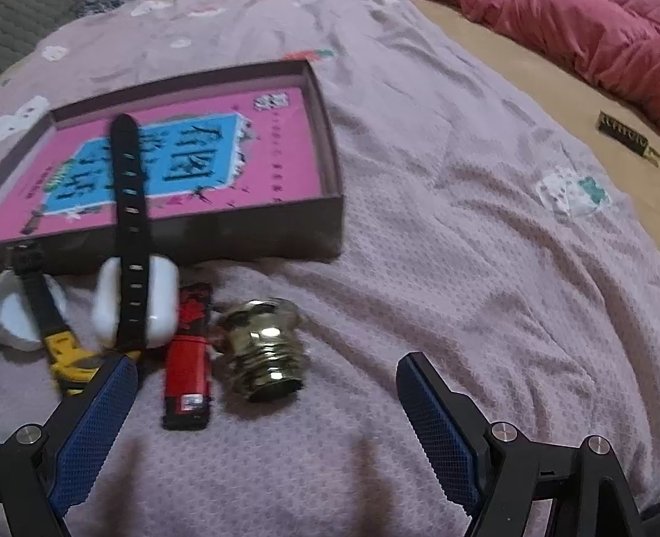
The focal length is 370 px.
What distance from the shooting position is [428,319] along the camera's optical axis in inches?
6.59

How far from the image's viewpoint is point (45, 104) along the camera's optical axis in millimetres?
379

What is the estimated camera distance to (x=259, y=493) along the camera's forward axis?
0.125m

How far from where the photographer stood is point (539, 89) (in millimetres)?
399

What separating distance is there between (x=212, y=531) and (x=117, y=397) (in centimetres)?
7.5

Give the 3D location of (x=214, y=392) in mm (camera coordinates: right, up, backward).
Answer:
(-51, -57, -155)

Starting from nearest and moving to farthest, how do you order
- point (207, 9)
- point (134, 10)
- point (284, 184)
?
1. point (284, 184)
2. point (207, 9)
3. point (134, 10)

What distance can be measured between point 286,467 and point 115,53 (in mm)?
680

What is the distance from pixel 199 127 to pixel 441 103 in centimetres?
23.0

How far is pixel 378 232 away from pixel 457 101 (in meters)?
0.207

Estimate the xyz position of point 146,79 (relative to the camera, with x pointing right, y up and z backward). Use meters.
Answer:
(-0.236, 0.255, -0.398)

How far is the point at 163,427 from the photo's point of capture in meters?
0.141

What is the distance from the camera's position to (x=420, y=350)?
0.545 feet

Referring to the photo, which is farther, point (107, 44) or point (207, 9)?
point (207, 9)

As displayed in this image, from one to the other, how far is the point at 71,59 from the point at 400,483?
0.802 m

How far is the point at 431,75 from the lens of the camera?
1.207 feet

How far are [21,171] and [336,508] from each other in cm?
38.6

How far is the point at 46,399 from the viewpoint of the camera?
0.137 metres

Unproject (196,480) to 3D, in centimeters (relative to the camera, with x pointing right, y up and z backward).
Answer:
(-5.1, -8.8, -12.6)

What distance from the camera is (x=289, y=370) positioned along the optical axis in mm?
143

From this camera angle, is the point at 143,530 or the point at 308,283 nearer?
the point at 143,530

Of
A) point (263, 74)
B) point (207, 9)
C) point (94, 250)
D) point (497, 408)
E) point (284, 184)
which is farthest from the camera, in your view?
point (207, 9)

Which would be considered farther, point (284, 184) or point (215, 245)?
point (284, 184)
